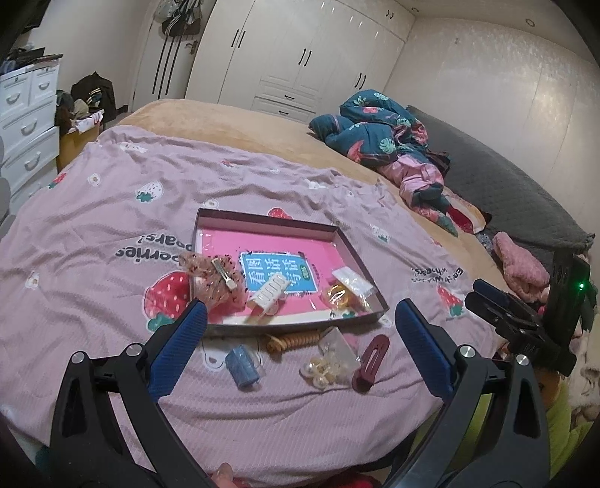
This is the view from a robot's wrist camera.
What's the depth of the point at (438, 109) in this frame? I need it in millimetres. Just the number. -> 1838
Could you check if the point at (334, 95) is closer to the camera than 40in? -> Nope
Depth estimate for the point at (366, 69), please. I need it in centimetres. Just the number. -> 230.2
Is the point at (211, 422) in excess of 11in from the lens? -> Nope
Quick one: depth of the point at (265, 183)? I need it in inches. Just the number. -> 23.2
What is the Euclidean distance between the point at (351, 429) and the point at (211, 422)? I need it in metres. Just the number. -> 0.168
